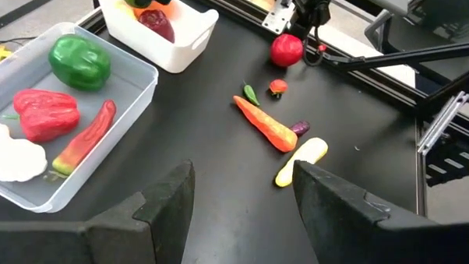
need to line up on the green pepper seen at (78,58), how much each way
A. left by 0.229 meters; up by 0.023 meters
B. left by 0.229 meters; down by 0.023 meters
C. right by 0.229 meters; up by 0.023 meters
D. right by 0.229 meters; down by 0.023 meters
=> A
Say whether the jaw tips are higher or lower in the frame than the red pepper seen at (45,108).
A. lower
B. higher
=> A
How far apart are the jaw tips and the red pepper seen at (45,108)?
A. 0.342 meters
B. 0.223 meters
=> A
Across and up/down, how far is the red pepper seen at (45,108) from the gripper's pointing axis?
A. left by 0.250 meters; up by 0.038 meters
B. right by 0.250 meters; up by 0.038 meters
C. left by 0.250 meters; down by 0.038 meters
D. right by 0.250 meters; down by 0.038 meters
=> C
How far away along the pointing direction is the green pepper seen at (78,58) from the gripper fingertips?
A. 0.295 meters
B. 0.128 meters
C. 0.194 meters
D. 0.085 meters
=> A
